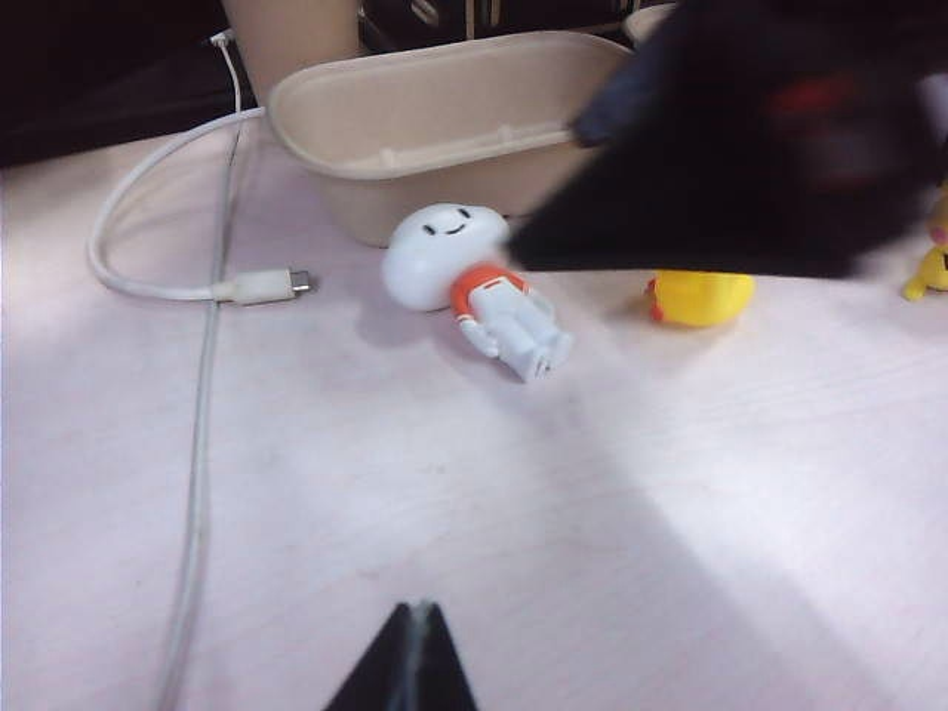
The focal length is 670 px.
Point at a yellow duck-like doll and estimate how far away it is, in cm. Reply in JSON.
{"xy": [686, 296], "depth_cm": 25.2}
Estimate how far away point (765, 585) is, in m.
0.193
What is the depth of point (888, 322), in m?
0.273
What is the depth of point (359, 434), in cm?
23.1
